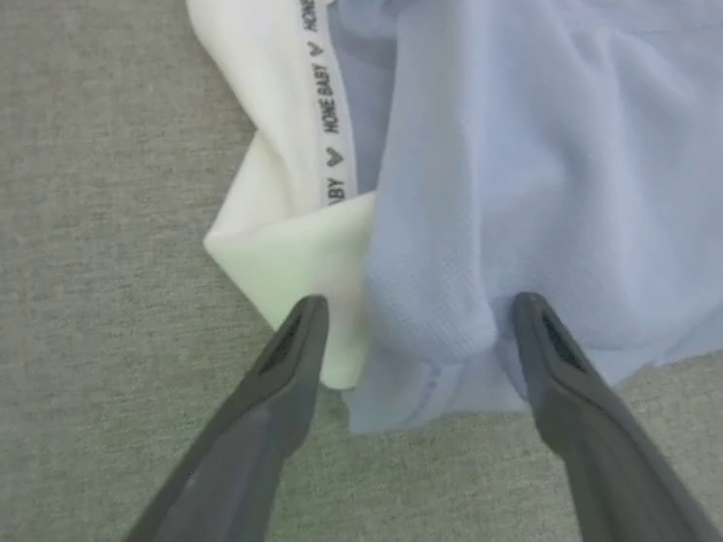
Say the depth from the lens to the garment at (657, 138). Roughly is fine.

about 0.14 m

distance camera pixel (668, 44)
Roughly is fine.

about 0.15 m

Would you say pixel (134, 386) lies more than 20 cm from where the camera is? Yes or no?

no

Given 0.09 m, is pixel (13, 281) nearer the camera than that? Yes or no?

no

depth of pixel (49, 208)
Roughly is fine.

about 0.14 m

